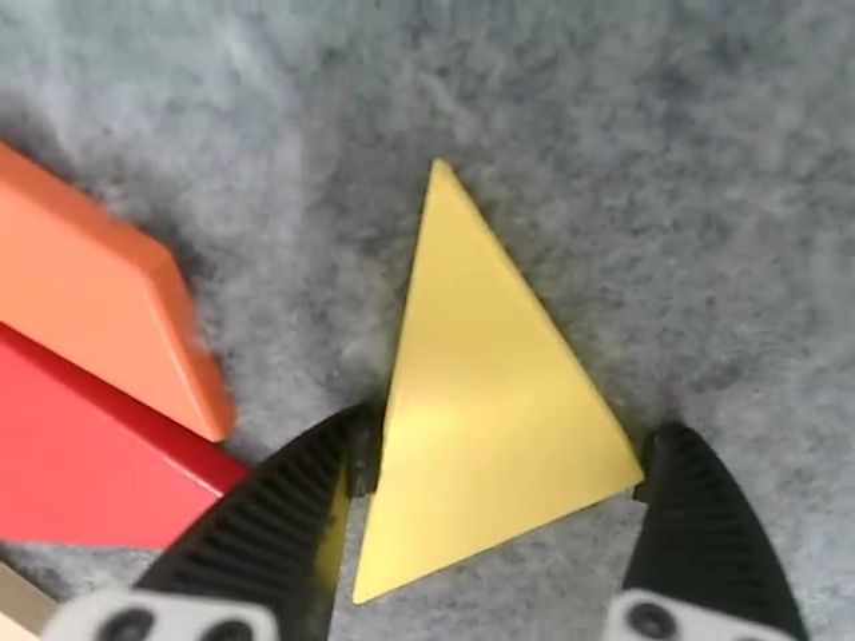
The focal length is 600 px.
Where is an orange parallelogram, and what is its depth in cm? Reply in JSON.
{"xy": [94, 287], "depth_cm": 9.4}
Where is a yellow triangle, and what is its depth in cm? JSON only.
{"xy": [502, 441], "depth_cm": 10.9}
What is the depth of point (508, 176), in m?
0.088
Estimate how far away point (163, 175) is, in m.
0.092
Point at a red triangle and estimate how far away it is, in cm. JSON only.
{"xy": [99, 470], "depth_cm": 11.7}
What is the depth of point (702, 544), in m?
0.086
